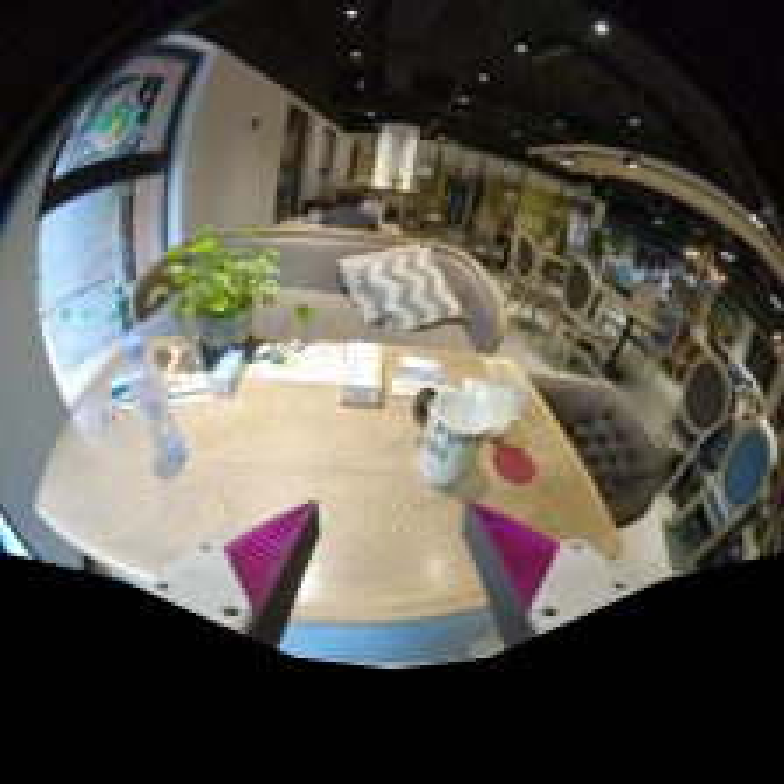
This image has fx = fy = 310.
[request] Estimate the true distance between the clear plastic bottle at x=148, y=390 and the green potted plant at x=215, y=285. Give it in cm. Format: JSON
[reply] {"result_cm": 29}
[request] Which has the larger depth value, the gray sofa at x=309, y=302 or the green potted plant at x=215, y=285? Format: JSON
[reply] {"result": "gray sofa"}
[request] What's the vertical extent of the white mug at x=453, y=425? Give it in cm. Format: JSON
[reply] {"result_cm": 13}
